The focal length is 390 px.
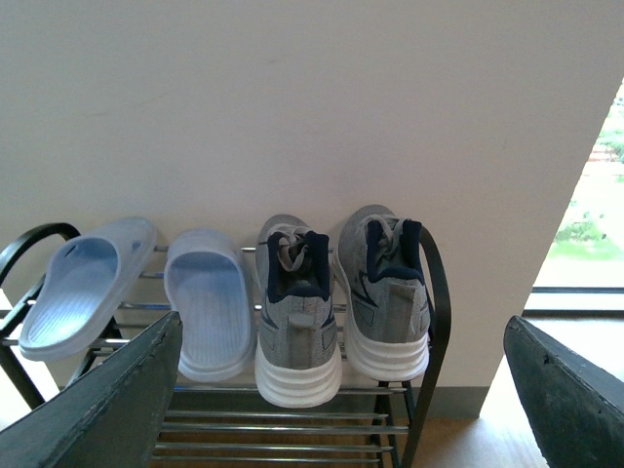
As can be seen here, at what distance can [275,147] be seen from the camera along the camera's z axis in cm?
51.3

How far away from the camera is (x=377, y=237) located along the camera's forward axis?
39.4cm

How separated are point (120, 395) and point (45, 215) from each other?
2.005 ft

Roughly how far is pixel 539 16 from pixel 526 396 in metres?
0.490

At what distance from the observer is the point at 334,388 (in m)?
0.393

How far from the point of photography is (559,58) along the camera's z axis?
453 millimetres

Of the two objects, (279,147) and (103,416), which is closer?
(103,416)

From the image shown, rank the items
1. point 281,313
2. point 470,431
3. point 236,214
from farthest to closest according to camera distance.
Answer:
point 470,431 > point 236,214 > point 281,313

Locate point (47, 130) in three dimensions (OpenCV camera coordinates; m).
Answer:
(-0.346, -0.142, 0.502)

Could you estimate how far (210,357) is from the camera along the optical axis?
1.362ft

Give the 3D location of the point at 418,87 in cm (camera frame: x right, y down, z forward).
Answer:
(13.0, -18.5, 47.2)

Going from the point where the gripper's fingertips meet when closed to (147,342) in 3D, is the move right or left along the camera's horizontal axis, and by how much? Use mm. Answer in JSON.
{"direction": "left", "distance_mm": 43}

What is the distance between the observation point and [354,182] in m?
0.537

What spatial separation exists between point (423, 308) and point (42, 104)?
51.6cm

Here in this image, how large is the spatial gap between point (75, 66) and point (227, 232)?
0.278 m

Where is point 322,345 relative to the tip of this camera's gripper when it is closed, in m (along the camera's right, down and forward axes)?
(0.002, 0.079, 0.269)

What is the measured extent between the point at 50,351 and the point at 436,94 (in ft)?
1.654

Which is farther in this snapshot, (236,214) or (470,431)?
(470,431)

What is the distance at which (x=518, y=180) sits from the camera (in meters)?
0.534

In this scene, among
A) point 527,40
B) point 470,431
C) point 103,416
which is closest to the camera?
point 103,416

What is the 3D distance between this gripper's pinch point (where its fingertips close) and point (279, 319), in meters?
0.262

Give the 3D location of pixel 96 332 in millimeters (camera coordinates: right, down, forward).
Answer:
(-223, 97, 397)

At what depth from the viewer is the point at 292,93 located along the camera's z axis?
47.6 centimetres

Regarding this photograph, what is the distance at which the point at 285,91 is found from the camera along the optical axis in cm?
47.5

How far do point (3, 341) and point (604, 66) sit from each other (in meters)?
0.778

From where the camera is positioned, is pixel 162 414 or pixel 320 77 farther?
pixel 320 77

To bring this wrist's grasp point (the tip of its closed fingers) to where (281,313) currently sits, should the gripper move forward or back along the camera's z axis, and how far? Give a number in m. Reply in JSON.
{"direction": "forward", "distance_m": 0.252}
